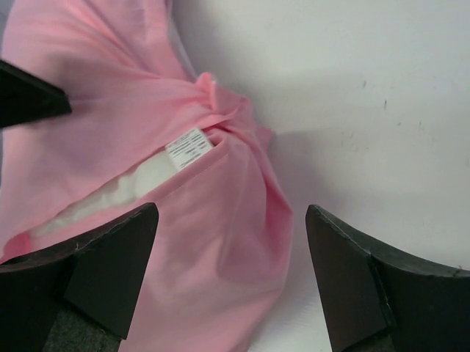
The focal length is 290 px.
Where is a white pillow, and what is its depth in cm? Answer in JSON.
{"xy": [125, 187], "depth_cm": 23.9}
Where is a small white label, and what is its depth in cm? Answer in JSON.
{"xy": [189, 148], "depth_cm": 21.1}
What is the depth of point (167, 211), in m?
0.202
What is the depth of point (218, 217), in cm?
20.8
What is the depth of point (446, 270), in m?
0.069
